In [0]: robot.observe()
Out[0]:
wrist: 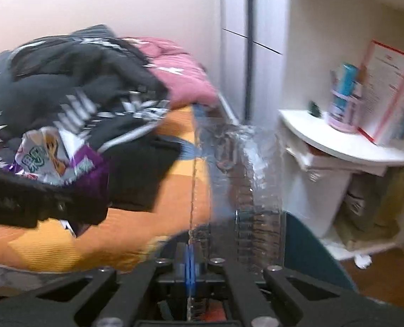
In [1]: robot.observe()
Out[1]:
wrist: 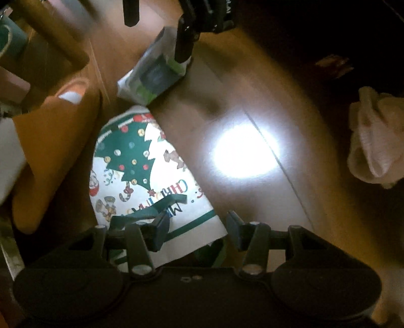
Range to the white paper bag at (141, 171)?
It's about 7.5 inches away.
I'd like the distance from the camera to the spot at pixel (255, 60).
Close to 8.5 inches.
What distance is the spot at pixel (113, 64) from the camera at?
Depth: 9.8 inches.
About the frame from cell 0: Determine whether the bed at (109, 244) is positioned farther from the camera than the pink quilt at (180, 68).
no
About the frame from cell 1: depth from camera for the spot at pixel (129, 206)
7.3 inches from the camera.
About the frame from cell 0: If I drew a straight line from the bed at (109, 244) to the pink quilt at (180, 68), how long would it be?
~33.9 inches
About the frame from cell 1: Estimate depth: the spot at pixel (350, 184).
Close to 7.3 inches.
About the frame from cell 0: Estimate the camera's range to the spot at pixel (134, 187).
18.7 inches or so.
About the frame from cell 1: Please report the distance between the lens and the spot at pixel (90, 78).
9.9 inches, roughly.
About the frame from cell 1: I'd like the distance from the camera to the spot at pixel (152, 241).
Maybe 3.8 inches.
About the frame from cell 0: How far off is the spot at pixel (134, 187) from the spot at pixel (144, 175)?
About 1.3 inches apart.
